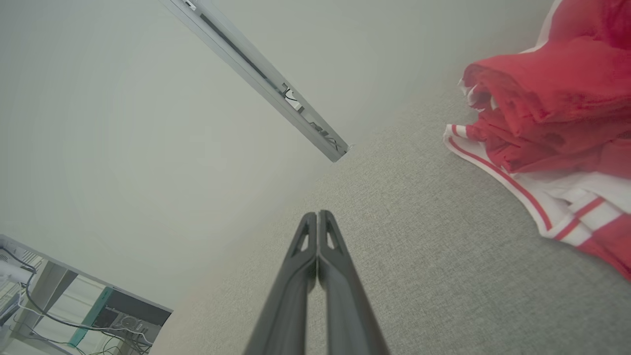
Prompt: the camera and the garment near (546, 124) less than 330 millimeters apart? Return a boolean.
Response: true

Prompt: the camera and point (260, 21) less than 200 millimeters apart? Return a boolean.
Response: false

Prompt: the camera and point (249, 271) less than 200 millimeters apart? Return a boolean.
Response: false

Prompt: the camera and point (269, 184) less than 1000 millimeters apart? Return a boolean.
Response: true

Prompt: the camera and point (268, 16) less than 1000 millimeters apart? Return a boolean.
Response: true

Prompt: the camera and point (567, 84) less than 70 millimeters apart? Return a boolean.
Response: false

